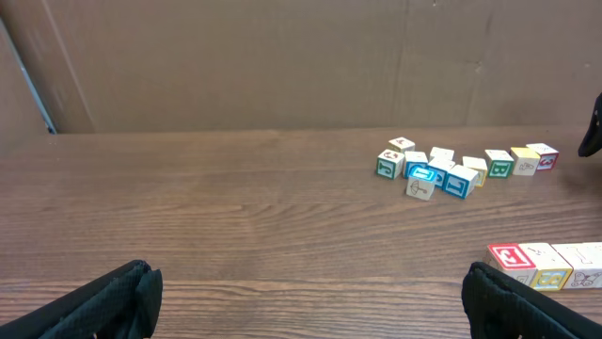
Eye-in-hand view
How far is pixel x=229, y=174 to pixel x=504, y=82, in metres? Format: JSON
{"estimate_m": 0.527}

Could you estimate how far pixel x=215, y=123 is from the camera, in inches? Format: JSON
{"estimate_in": 25.0}

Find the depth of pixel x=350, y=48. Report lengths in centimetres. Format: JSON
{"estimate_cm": 54.5}

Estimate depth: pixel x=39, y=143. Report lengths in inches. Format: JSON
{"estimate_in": 23.1}

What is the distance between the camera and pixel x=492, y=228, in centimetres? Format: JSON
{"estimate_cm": 34.6}

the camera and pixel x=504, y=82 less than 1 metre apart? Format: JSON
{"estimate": true}

